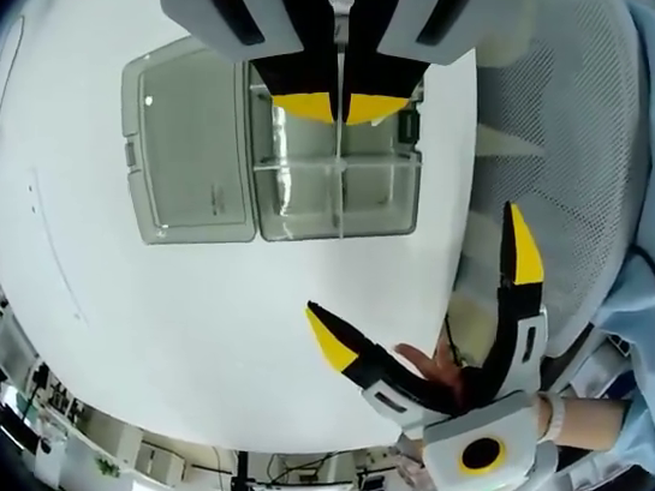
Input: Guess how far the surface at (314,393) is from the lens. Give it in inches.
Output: Close to 13.7 in.
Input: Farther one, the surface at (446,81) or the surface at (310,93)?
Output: the surface at (446,81)
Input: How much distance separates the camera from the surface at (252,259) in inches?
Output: The surface at (252,259) sits about 9.3 in away.
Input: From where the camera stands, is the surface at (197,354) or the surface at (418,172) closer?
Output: Pretty sure it's the surface at (418,172).
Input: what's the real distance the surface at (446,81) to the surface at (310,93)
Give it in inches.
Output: Approximately 6.8 in.
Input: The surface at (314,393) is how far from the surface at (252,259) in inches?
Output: Best guess: 9.7 in.
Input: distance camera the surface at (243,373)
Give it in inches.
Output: Estimated at 12.5 in.
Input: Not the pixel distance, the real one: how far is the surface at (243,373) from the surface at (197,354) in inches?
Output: Roughly 2.8 in in a straight line.
